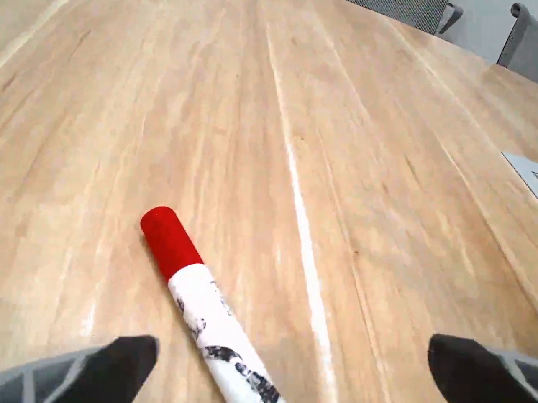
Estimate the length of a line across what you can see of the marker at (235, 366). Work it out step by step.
Actual size ~ 1.7 cm
Opposite edges: (213, 378), (258, 355)
Size in pixels = sqrt((258 - 213)**2 + (378 - 355)**2) = 51 px
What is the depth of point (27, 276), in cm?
14.9
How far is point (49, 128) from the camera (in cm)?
21.1
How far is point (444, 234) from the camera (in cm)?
27.8
